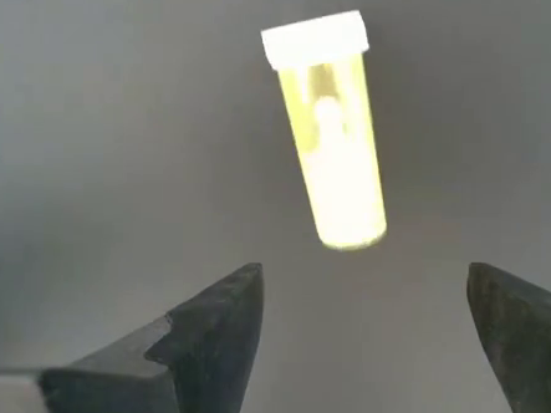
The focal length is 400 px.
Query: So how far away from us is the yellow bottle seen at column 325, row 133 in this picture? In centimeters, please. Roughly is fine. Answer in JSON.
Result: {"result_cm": 11}
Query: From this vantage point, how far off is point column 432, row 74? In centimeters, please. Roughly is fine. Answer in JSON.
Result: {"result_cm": 12}
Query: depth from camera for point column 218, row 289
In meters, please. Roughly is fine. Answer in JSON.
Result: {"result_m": 0.09}
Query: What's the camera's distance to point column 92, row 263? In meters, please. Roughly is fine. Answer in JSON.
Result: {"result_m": 0.17}
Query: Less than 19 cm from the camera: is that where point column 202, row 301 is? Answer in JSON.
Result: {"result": true}
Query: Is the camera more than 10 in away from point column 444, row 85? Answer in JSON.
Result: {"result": false}
